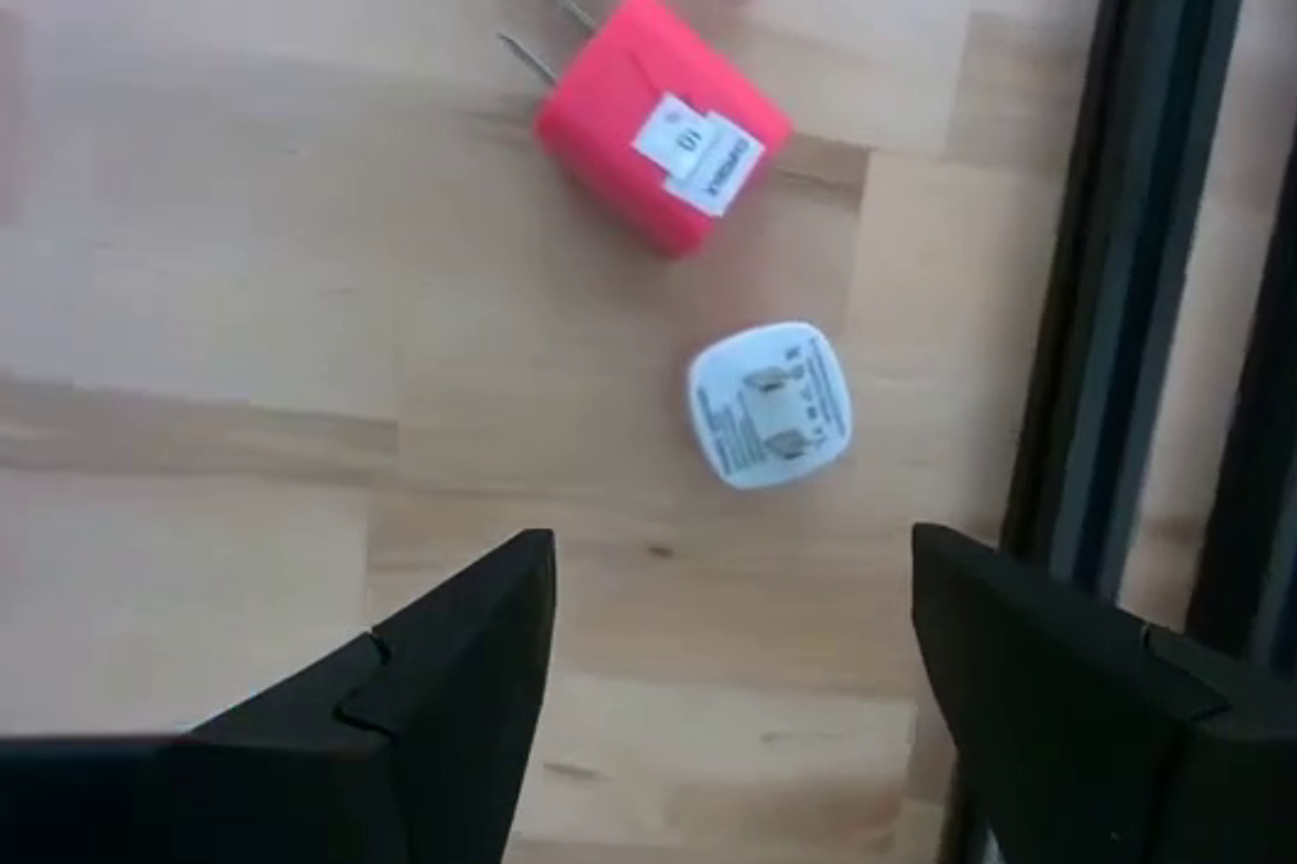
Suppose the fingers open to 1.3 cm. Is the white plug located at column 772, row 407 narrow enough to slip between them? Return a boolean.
false

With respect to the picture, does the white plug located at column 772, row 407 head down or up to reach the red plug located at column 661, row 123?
up

